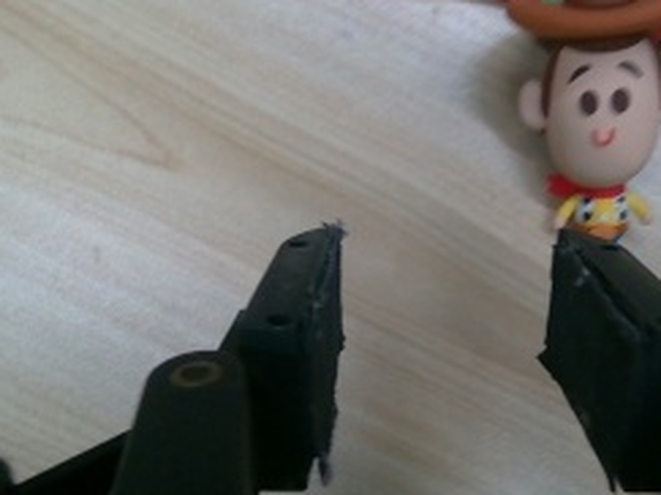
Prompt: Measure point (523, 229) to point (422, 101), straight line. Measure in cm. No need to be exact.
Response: I get 4 centimetres.

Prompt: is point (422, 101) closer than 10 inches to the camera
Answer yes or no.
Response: Yes.

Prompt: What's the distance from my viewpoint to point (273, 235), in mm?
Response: Maybe 150 millimetres.

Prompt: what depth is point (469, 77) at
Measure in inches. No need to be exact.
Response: Depth: 6 inches.

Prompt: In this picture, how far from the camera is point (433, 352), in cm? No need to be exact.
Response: Around 15 centimetres.

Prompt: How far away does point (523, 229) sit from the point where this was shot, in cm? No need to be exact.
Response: It's 14 centimetres away.

